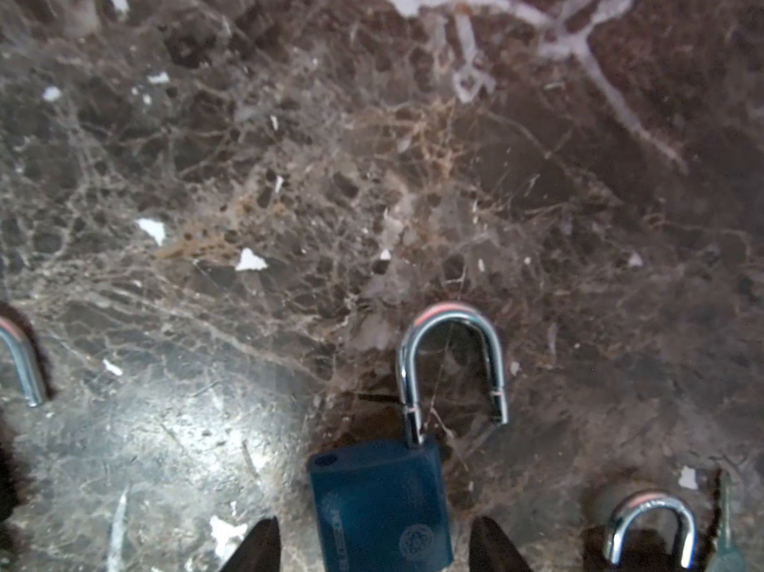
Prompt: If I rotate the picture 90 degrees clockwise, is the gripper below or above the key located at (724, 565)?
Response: above

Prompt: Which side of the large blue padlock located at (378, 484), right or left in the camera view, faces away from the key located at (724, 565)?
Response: left

